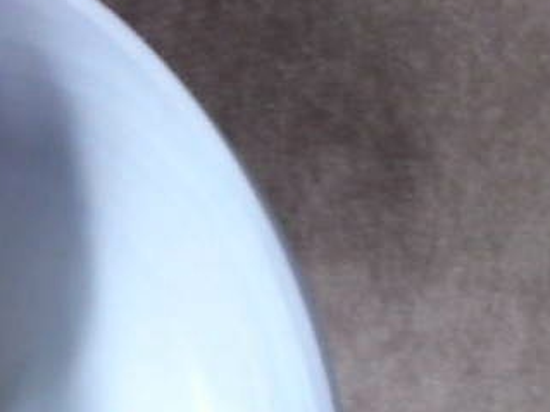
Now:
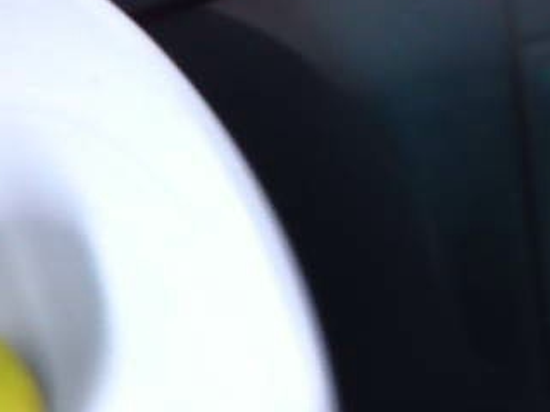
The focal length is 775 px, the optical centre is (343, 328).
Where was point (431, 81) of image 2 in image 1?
out of view
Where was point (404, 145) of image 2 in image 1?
out of view
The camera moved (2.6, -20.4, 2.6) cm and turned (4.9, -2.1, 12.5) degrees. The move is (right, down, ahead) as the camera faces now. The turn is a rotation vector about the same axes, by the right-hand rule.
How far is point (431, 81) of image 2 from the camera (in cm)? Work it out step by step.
In image 1: out of view, so can't triangulate
Estimated depth ≈ 12.7 cm
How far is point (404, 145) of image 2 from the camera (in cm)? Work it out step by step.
In image 1: out of view, so can't triangulate
Estimated depth ≈ 13.1 cm
